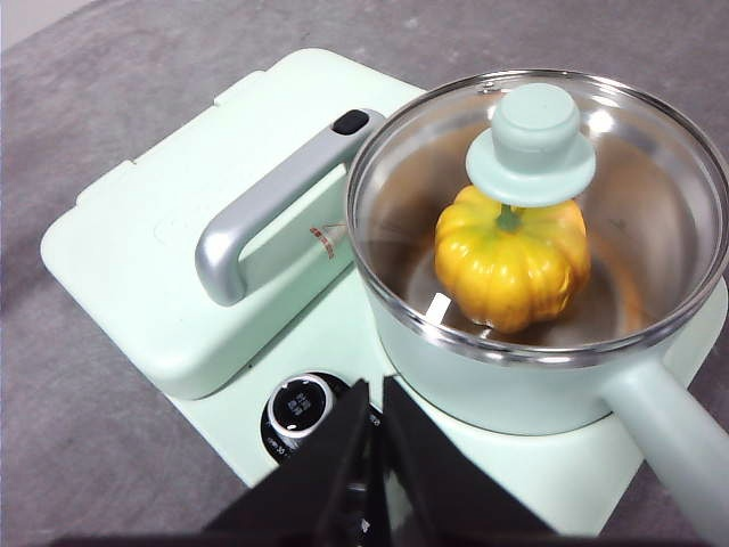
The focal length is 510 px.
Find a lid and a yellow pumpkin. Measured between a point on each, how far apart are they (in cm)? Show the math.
Lid: pixel (652, 205), depth: about 23.7 cm
Yellow pumpkin: pixel (513, 264), depth: about 24.9 cm
Offset in the image plane: about 6.6 cm
Depth offset = 24.9 - 23.7 = 1.2 cm
Distance = sqrt(offset in the image plane^2 + depth offset^2) = sqrt(6.6^2 + 1.2^2) = 6.7 cm
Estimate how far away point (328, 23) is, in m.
0.595
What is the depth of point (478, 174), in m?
0.204
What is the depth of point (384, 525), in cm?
11.7
